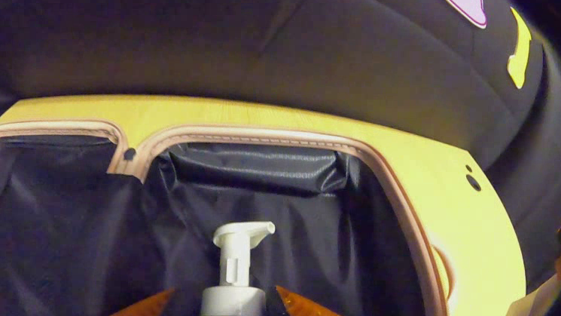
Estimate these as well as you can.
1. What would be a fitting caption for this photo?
A gripper's orange tips flank a white pump dispenser by a yellow-rimmed, black-lined compartment.
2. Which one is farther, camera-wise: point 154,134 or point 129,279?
point 154,134
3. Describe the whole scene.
A white pump dispenser stands in front of a black-lined compartment with a curved yellow rim and pinkish-tan edging. Two orange gripper tips show at the bottom, on either side of the dispenser. Behind the rim is a dark surface with small yellow and pink-edged shapes near the top right.
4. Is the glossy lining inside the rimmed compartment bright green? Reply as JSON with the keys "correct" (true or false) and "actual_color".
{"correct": false, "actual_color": "black"}
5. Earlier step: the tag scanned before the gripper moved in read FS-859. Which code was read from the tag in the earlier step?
The tag read FS-859.
